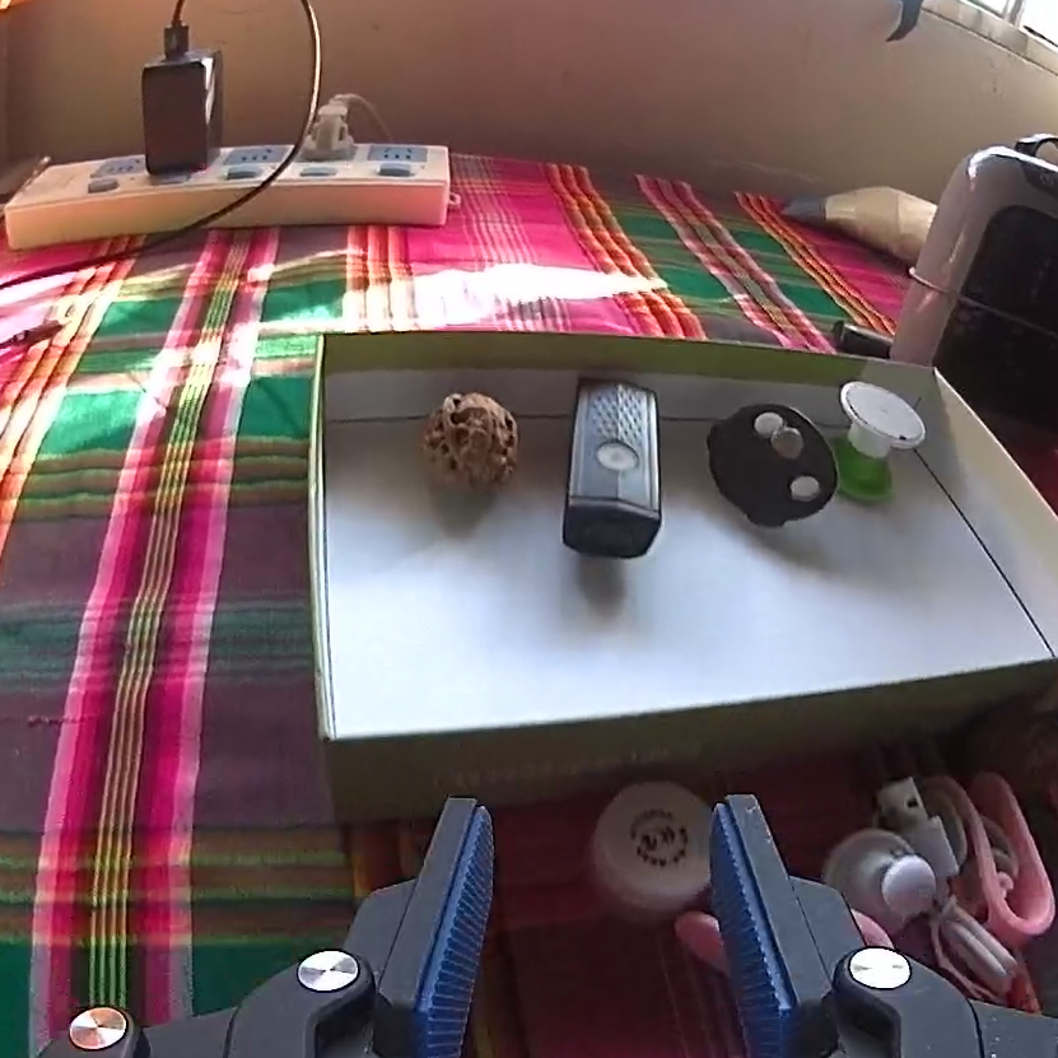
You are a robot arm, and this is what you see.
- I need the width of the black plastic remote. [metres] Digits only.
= 0.027
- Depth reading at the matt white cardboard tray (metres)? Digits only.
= 0.250
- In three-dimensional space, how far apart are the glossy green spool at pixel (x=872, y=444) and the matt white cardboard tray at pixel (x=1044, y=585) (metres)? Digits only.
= 0.081
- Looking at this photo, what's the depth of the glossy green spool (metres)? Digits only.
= 0.266
